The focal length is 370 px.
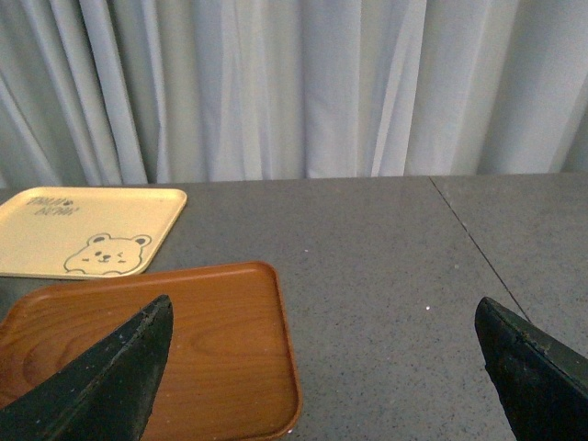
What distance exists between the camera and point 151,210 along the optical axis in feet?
1.996

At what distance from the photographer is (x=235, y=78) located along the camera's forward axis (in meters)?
0.576

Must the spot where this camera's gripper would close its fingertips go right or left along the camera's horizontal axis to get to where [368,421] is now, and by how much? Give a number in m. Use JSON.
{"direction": "right", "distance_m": 0.057}

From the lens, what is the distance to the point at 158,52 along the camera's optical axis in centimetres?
55.7

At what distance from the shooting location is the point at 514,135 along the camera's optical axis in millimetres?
659

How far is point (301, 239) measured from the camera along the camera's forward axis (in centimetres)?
53.7

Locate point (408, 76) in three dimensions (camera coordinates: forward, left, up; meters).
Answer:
(0.569, -0.178, 0.232)

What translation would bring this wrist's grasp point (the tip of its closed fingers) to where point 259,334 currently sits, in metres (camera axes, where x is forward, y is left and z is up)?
(0.289, 0.045, -0.095)

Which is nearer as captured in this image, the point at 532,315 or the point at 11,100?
the point at 532,315

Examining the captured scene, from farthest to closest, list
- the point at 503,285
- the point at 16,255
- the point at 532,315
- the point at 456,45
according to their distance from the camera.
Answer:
the point at 456,45, the point at 16,255, the point at 503,285, the point at 532,315

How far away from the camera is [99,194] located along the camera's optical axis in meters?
0.654

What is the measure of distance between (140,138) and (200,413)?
0.508 m

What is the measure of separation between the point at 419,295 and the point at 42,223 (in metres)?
0.577

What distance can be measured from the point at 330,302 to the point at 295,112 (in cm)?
35.7

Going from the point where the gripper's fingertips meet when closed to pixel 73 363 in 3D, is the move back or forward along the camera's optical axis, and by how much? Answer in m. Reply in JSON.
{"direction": "back", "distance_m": 0.029}

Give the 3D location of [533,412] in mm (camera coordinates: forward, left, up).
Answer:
(78, -52, -41)

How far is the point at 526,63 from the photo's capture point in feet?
1.970

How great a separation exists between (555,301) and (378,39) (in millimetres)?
429

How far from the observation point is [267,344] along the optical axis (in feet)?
1.246

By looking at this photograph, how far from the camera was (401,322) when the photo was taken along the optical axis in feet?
1.324

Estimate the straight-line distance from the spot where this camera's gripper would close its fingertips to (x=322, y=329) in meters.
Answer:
0.311

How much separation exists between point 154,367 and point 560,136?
78.7cm

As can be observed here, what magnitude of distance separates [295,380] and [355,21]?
0.476m

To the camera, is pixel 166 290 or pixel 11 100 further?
pixel 11 100

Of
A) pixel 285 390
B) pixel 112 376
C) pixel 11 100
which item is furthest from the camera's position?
pixel 11 100

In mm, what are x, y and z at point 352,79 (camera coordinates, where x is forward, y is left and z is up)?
(567, -90, 226)
